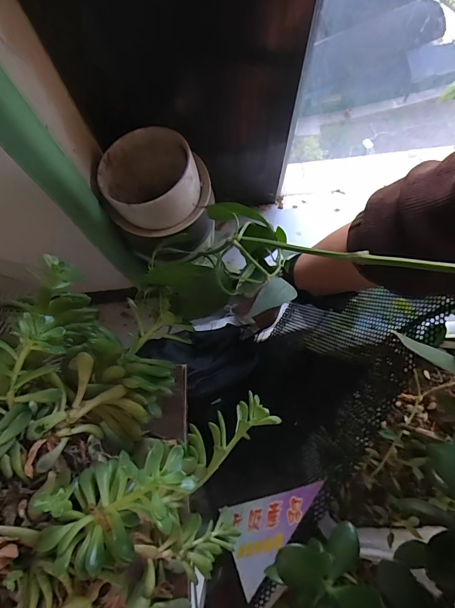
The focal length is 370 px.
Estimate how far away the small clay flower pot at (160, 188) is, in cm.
45.2
